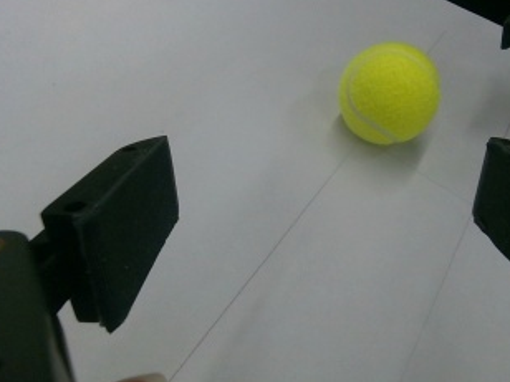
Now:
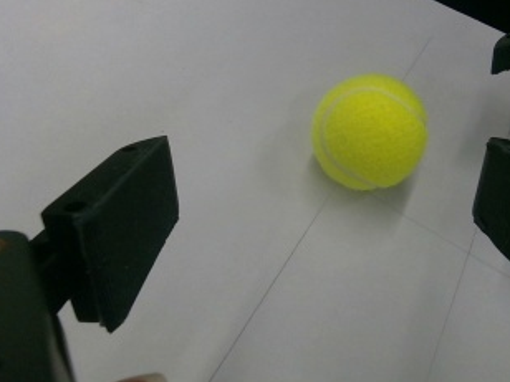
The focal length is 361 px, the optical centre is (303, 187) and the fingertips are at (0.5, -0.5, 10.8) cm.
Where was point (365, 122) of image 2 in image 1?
[387, 76]
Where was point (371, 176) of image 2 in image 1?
[390, 126]
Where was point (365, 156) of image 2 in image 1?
[385, 106]
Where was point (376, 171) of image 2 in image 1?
[395, 120]
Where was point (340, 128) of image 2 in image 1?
[364, 82]
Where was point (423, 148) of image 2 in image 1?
[436, 105]
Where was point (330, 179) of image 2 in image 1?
[353, 134]
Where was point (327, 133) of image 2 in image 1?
[352, 87]
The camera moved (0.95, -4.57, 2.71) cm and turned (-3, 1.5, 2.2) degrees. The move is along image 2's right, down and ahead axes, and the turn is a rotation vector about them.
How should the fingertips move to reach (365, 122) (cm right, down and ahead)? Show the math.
Match in image 1: (387, 76)
Lens distortion: small
Without the rotation = (387, 76) rotated by (3, -1.5, -2.2) degrees = (374, 53)
Disparity in y = 53 - 122 = -69 px
Pixels from centre = 53 - 187 = -134 px
Depth = (focal length × move down - pixels from centre × move ahead) / disparity = (361 × (-4.57) - (-134) × 2.71) / (-69) = (-1649.77 - (-363.14)) / (-69) = -1286.63 / (-69) = 18.6 cm
Right of the camera = (x - centre x) × depth / focal length = (365 - 303) × 18.6 / 361 = 3.2 cm
Down from the camera = (y - centre y) × depth / focal length = (122 - 187) × 18.6 / 361 = -3.3 cm
From the fingertips = (right, down, depth) - fingertips = (3.2, -3.3, 18.6) - (0.5, -0.5, 10.8) = (2.7, -2.8, 7.8) cm
Between the fingers? no
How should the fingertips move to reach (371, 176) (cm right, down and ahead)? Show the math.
Match in image 1: (390, 126)
Lens distortion: small
Without the rotation = (390, 126) rotated by (3, -1.5, -2.2) degrees = (378, 104)
Disparity in y = 104 - 176 = -72 px
Pixels from centre = 104 - 187 = -83 px
Depth = (focal length × move down - pixels from centre × move ahead) / disparity = (361 × (-4.57) - (-83) × 2.71) / (-72) = (-1649.77 - (-224.93)) / (-72) = -1424.84 / (-72) = 19.8 cm
Right of the camera = (x - centre x) × depth / focal length = (371 - 303) × 19.8 / 361 = 3.7 cm
Down from the camera = (y - centre y) × depth / focal length = (176 - 187) × 19.8 / 361 = -0.6 cm
From the fingertips = (right, down, depth) - fingertips = (3.7, -0.6, 19.8) - (0.5, -0.5, 10.8) = (3.2, -0.1, 9.0) cm
Between the fingers? no
